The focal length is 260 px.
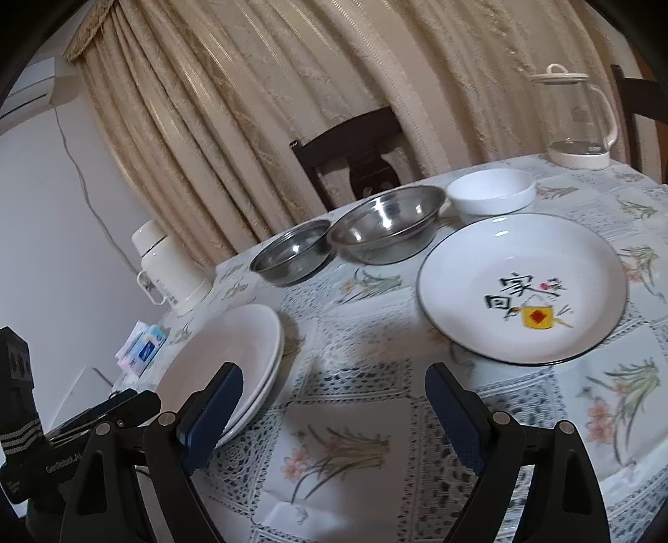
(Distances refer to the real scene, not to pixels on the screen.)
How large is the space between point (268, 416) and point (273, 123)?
868 millimetres

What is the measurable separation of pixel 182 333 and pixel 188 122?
755 mm

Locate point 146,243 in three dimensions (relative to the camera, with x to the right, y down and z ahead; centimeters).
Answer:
(-45.6, -12.2, 48.9)

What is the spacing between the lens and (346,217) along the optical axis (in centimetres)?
37.8

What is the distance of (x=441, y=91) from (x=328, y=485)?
764mm

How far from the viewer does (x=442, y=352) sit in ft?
0.59

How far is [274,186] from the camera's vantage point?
87.3 centimetres

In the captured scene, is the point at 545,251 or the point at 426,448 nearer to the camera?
the point at 426,448

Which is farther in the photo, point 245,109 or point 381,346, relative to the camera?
point 245,109

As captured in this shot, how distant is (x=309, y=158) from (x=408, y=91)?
1.297 feet

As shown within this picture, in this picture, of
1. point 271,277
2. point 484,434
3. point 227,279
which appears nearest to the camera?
point 484,434

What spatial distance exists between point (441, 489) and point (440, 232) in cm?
29.5

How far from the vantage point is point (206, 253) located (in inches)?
43.04

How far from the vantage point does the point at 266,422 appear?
20.1 cm

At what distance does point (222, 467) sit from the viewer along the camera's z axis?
0.571ft

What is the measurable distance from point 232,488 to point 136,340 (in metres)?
0.49

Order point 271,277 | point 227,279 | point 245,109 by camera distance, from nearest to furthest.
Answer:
point 271,277 → point 227,279 → point 245,109

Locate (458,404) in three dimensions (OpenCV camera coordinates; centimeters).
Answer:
(4.2, 3.7, 7.5)

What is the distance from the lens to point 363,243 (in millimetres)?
275

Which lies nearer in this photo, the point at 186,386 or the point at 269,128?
the point at 186,386

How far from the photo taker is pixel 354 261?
0.36 meters

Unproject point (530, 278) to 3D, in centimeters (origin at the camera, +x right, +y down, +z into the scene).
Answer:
(16.8, -1.4, 17.5)

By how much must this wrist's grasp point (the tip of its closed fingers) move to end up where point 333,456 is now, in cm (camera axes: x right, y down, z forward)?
(-0.3, 7.5, 2.3)

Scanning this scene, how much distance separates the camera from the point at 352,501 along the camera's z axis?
0.390 ft

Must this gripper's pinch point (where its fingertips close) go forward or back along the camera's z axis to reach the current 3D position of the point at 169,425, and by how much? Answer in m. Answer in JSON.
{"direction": "back", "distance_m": 0.067}

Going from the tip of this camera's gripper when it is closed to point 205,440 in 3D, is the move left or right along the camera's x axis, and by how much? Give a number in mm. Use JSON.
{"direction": "left", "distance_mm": 45}

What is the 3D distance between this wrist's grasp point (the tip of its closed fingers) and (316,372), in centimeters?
10.2
